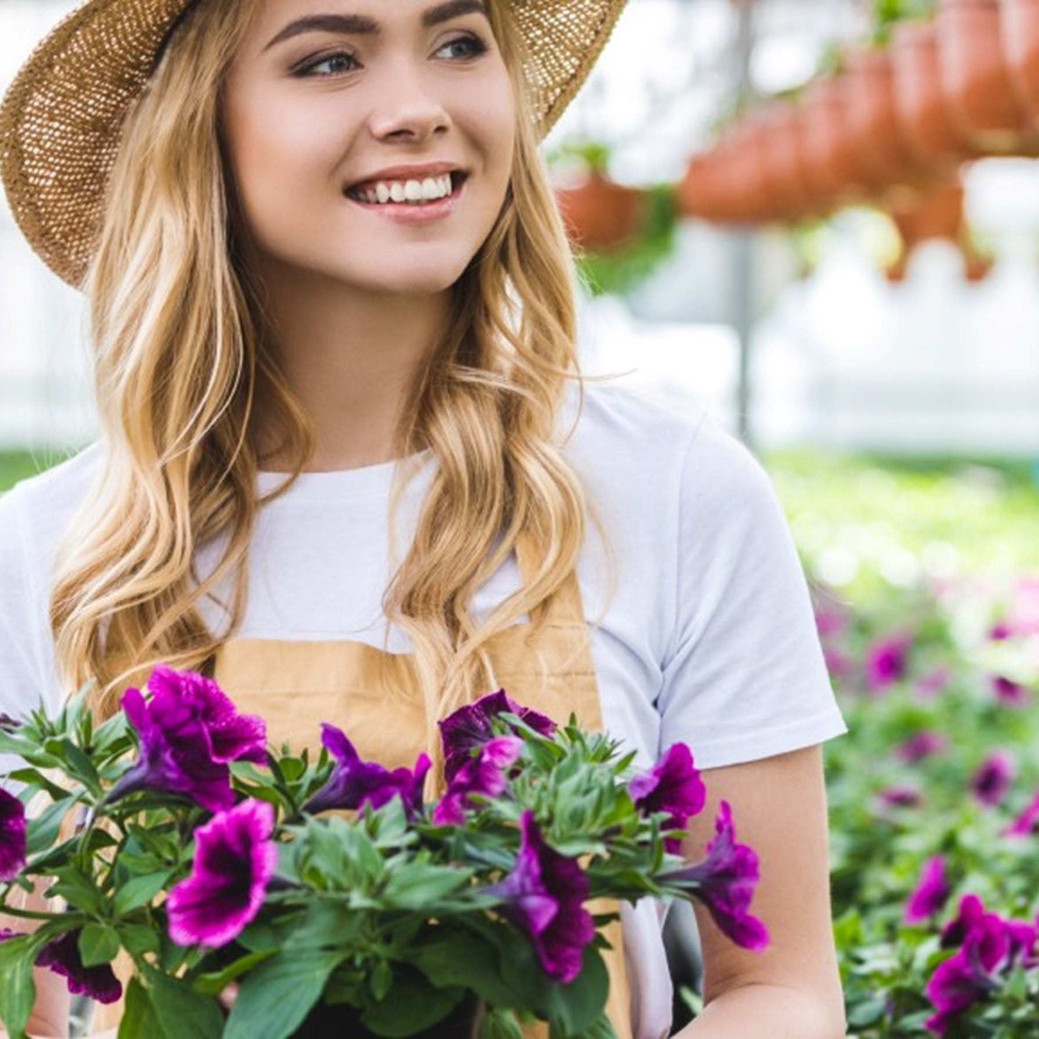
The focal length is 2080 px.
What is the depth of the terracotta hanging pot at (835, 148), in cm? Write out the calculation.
Opposite edges: (811, 83), (843, 202)
Physical size ≈ 28.5 cm
Apparent size = √((843 − 811)² + (202 − 83)²) = 123 px
Distance = focal length × physical size ÷ apparent size = 2080 × 28.5 ÷ 123 = 482.0 cm
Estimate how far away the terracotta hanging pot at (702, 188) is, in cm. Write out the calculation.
Opposite edges: (712, 147), (715, 221)
Physical size ≈ 25.3 cm
Apparent size = √((715 − 712)² + (221 − 147)²) = 74 px
Distance = focal length × physical size ÷ apparent size = 2080 × 25.3 ÷ 74 = 711.1 cm
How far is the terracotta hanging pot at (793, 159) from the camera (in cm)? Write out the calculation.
Opposite edges: (773, 103), (798, 219)
Physical size ≈ 32.0 cm
Apparent size = √((798 − 773)² + (219 − 103)²) = 119 px
Distance = focal length × physical size ÷ apparent size = 2080 × 32.0 ÷ 119 = 559.3 cm
